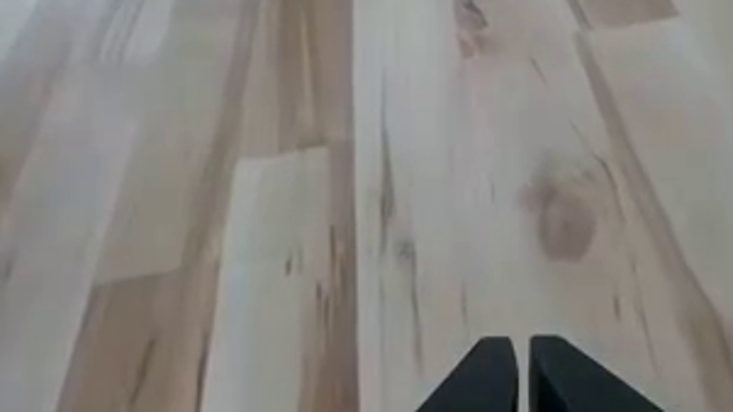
**Between point (361,257) and point (395,110), which is further from where the shot was taken? Answer in a sentence.**
That's point (395,110).

**Which would the camera see as farther away: point (544,391) or point (135,118)? Answer in a sentence.**
Point (135,118), it's more distant.

**Does point (361,13) or point (317,220) sit farther from the camera? Tell me briefly.**
Point (361,13).

**Distance between point (544,391) and point (135,118) please
Answer in cm. Tell me briefly.**
Somewhere around 27.3cm.

**Need depth of point (327,115) from the camera. Answer in cm. Tell me briefly.**
30.5cm, roughly.

**Taking depth into account, what's the distance between point (361,13) and point (327,115)? Answer in cm. Answer in a sentence.**
My estimate is 7.1cm.

